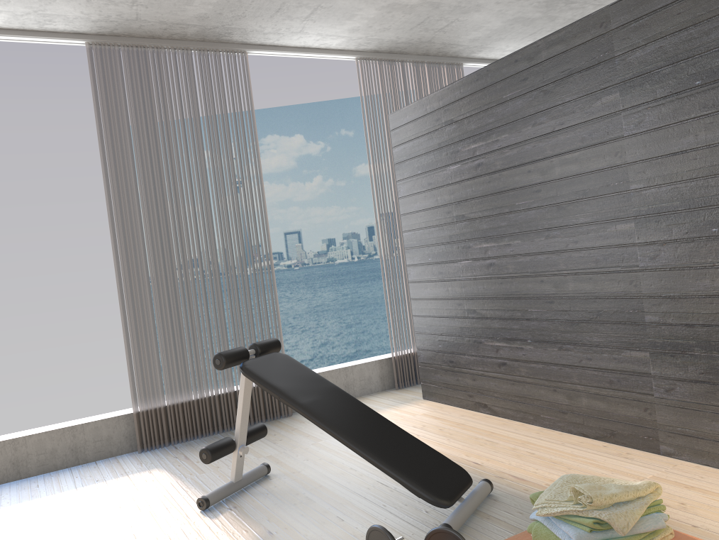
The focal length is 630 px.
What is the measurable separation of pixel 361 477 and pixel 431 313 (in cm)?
158

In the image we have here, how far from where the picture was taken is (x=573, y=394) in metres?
3.42

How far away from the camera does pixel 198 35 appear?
171 inches

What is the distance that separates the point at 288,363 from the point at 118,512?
1128 mm

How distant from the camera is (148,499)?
326 cm

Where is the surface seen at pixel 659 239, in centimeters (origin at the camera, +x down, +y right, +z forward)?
(-14, 137, 286)

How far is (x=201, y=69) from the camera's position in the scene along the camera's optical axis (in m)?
4.48

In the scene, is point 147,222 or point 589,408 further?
point 147,222

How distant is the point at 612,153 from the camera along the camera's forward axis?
119 inches

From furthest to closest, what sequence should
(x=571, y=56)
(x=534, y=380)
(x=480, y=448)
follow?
(x=534, y=380)
(x=480, y=448)
(x=571, y=56)

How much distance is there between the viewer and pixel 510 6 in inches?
177

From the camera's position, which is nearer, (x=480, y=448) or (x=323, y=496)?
(x=323, y=496)

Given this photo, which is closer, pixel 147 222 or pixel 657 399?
pixel 657 399

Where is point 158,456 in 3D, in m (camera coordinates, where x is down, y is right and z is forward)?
(1.20, -1.29, 4.04)

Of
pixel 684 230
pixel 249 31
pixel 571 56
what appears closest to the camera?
pixel 684 230

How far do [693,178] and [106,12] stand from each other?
3.37 metres

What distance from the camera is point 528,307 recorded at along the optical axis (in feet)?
11.9

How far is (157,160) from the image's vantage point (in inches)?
170

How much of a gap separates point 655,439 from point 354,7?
3.17 m

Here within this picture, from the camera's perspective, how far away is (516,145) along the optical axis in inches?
141

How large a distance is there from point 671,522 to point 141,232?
11.4ft

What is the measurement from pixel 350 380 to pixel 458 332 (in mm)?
1179

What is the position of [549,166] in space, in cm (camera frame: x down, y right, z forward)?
(-56, 102, 338)
